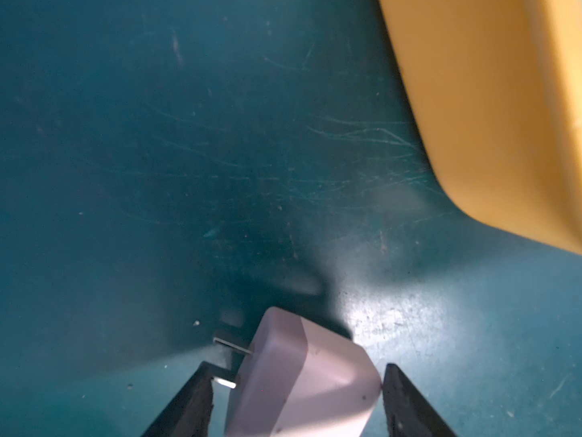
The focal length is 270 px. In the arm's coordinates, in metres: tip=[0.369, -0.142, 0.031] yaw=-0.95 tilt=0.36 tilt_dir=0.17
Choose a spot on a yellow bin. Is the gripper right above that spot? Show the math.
Yellow bin: pixel (571, 176)
Where the gripper would land: (298, 363)
Gap right in the picture ≈ 0.042 m
Gap up in the picture ≈ 0.062 m
Picture right, in the arm's axes = (cos(yaw), sin(yaw)) = (cos(-0.95), sin(-0.95)) = (0.582, -0.813)
Picture up, in the arm's axes = (-sin(yaw), cos(yaw)) = (0.813, 0.582)
Move = gap right × picture right + gap up × picture up = 0.042 × (0.582, -0.813) + 0.062 × (0.813, 0.582) = (0.075, 0.002) m
New position = tip + move = (0.369, -0.142) + (0.075, 0.002) = (0.444, -0.140) m
Length of the move = √(0.075² + 0.002²) = 0.075 m
Lined up (within 0.02 m)? 0.075 ≥ 0.02, so no
